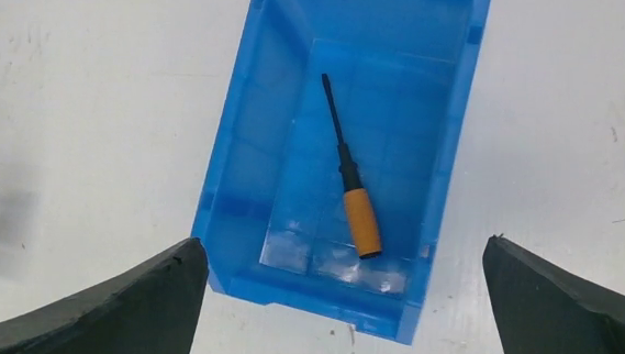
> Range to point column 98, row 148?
roughly 46.9 cm
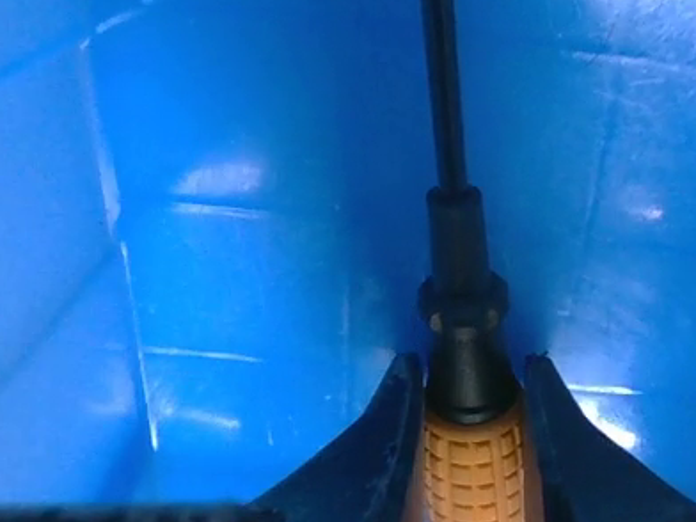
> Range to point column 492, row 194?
roughly 13.5 cm
